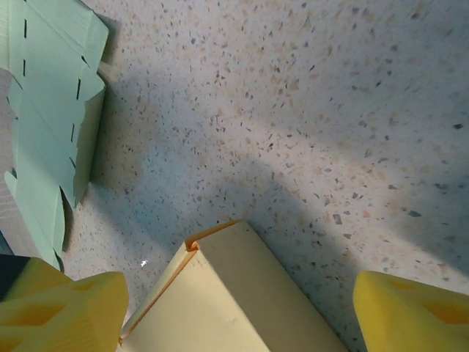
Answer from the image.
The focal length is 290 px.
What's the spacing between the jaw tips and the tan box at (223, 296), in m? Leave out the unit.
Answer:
0.021
